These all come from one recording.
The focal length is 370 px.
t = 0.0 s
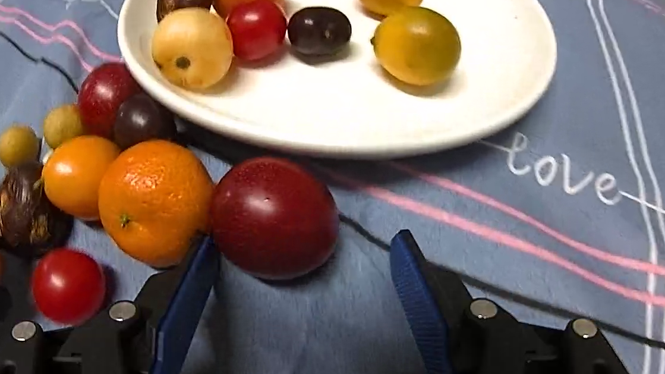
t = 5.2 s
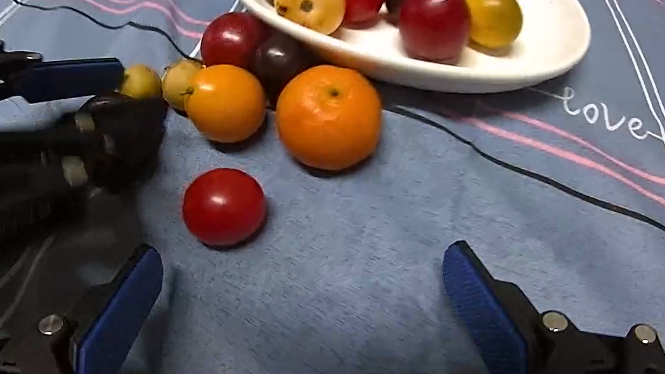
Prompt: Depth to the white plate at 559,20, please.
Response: 20.2 cm.

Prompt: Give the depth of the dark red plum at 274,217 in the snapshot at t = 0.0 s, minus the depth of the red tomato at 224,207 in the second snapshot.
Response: -2.0 cm.

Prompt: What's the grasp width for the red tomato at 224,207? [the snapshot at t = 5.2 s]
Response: 3.1 cm.

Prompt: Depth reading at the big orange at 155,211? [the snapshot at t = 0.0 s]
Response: 10.8 cm.

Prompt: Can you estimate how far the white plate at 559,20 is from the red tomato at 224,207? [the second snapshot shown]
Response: 25.0 cm.

